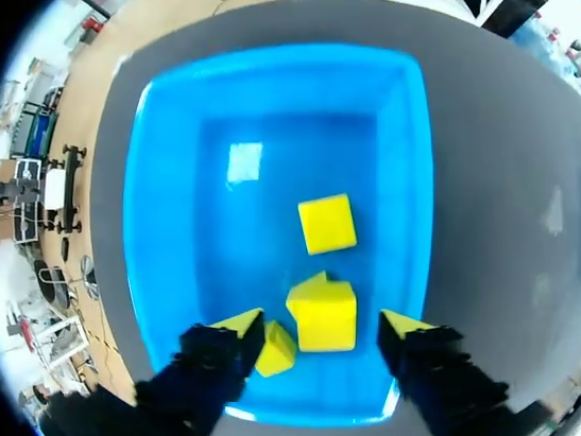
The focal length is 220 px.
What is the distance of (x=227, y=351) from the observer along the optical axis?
0.069 metres

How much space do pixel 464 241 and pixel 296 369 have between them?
7.29 inches

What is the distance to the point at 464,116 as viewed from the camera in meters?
0.141

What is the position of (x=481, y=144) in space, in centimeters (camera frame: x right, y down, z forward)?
(16.9, -7.1, 13.9)

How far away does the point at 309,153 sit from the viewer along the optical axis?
0.161 metres

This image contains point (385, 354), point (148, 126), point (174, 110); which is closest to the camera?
point (385, 354)

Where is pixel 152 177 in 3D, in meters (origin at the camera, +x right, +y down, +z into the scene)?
(-0.091, -0.027, 0.125)

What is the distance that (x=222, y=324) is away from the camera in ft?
0.302

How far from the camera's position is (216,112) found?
0.159 m

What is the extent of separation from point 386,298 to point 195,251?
0.150 meters

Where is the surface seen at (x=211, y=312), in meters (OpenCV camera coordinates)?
(-0.072, 0.082, 0.177)

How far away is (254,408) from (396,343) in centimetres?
10.8

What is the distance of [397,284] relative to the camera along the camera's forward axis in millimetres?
107

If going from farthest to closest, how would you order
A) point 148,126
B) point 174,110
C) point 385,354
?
1. point 174,110
2. point 148,126
3. point 385,354

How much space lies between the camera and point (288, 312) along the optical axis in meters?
0.167

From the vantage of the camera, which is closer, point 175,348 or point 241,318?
point 241,318

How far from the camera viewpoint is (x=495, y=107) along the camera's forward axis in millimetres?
133

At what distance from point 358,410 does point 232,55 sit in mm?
230

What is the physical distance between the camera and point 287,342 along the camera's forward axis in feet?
0.512

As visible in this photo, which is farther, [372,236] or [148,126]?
[372,236]

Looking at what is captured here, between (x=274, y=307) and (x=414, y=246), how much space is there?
0.394 feet

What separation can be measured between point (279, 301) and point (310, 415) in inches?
3.59
